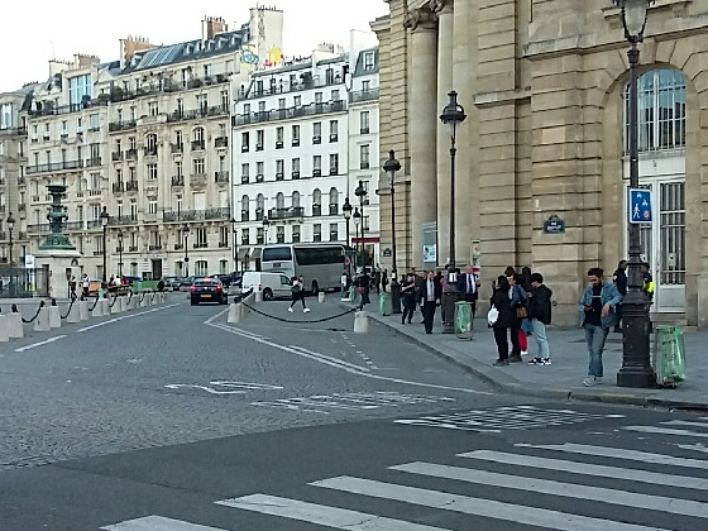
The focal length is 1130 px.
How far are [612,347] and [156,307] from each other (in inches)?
1548

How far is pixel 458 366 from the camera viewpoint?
22828 millimetres

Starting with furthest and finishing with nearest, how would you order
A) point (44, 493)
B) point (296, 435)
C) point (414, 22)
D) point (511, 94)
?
point (414, 22)
point (511, 94)
point (296, 435)
point (44, 493)

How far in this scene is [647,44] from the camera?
29.9 m

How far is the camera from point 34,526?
25.7 ft

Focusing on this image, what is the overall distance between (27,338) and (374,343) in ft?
33.3

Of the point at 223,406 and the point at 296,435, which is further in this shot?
the point at 223,406

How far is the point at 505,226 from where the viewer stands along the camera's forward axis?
36.1 meters

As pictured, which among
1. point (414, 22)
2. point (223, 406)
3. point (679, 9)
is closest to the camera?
point (223, 406)

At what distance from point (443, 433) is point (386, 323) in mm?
26336

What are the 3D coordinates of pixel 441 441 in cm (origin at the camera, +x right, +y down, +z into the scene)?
(92, 185, 1189)

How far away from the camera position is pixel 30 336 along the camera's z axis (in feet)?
108

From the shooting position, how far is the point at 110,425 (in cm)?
1334

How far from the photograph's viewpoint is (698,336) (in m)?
27.0

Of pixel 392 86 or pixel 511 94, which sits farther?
pixel 392 86

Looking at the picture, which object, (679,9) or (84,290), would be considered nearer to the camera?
(679,9)

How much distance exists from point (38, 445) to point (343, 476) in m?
3.73

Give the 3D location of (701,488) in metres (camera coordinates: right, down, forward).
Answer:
(2.81, 1.81, 9.20)

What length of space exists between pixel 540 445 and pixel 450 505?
338 cm

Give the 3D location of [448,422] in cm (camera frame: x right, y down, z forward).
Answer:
(113, 189, 1362)

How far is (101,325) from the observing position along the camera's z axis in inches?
1563

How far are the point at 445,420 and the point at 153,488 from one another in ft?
17.8

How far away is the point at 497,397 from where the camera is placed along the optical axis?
56.6 ft
